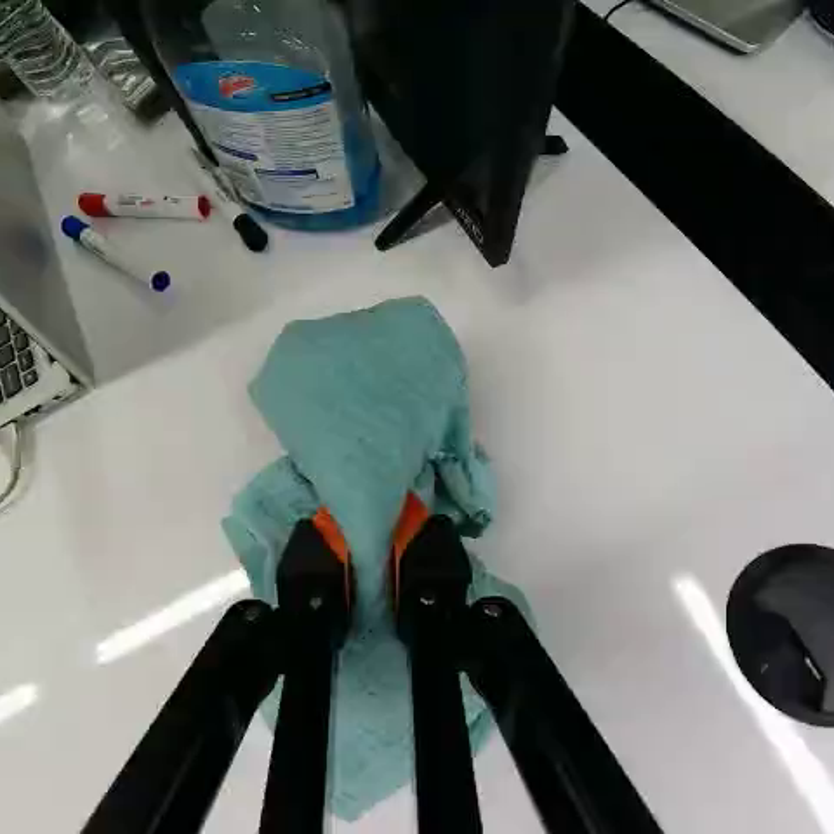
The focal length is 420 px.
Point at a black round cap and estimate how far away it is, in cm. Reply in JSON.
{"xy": [819, 635], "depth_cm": 20.8}
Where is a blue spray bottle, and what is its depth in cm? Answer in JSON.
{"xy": [280, 131], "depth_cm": 24.3}
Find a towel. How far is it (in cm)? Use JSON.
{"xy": [367, 409], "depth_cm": 14.8}
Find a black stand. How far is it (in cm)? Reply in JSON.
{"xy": [463, 105], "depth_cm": 18.9}
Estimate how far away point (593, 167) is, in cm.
30.0
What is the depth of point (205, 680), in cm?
10.3
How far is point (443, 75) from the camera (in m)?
0.190
